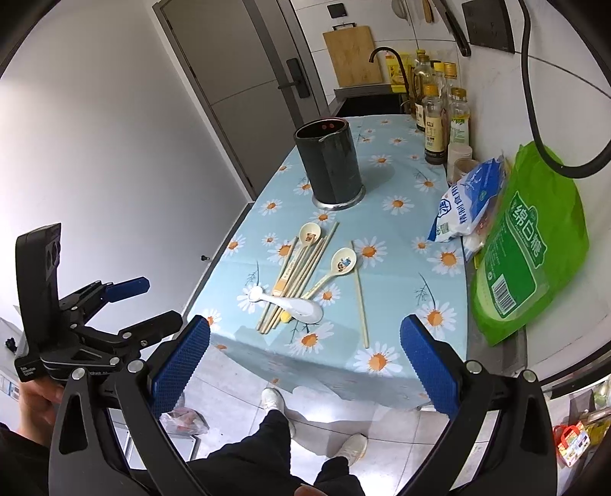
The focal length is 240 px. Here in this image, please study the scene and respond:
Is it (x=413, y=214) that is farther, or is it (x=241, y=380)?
(x=241, y=380)

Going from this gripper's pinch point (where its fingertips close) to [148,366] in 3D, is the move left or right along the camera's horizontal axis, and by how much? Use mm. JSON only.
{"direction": "left", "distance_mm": 59}

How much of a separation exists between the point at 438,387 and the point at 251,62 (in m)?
1.69

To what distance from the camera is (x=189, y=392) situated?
3.878 ft

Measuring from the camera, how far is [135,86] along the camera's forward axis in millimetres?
929

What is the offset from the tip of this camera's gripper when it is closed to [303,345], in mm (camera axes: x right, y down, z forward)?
(-1, 93, 183)

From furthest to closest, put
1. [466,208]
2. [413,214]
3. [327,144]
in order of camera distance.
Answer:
[413,214], [327,144], [466,208]

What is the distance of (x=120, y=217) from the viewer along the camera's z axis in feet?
3.58

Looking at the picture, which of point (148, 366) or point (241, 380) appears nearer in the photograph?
point (148, 366)

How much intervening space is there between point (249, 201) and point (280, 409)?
1803 mm

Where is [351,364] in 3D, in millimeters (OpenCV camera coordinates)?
(62, 145, 274)

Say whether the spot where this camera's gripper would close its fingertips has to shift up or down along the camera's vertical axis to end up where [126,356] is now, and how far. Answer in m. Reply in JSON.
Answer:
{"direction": "down", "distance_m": 0.028}

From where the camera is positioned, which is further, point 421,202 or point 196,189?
point 196,189

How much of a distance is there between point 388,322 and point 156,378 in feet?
0.96

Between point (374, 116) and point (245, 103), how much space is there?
1.05 m

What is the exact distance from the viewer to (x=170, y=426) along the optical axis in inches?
33.79

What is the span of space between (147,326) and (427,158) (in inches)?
24.42

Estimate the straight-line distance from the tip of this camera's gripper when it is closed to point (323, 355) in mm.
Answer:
195

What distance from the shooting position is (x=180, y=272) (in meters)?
1.56

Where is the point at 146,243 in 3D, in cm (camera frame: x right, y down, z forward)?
(-102.9, -6.4, 128.7)

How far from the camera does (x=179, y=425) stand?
89.2 cm

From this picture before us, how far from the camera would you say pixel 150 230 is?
1.31 meters

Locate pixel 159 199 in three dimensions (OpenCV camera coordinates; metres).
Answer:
(-0.971, -0.363, 1.341)

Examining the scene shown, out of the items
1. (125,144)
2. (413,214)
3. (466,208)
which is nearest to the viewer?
(466,208)

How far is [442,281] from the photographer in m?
0.30

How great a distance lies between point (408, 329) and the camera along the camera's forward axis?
0.334 ft

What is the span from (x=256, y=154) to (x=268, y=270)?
5.188 ft
